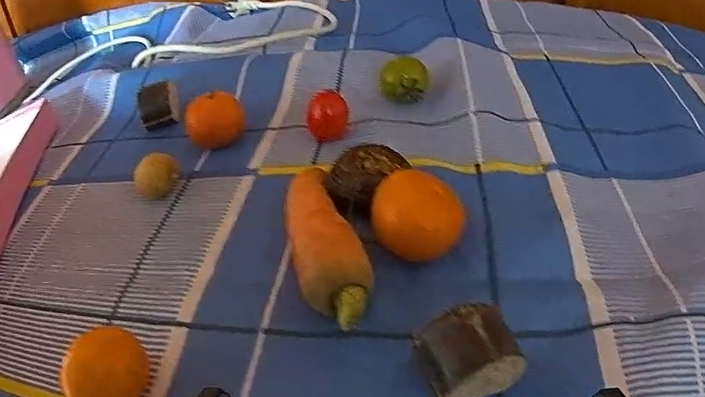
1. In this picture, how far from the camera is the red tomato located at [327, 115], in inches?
About 9.9 inches.
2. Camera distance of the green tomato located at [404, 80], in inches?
About 10.8 inches.
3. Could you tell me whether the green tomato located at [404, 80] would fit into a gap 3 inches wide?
Yes.
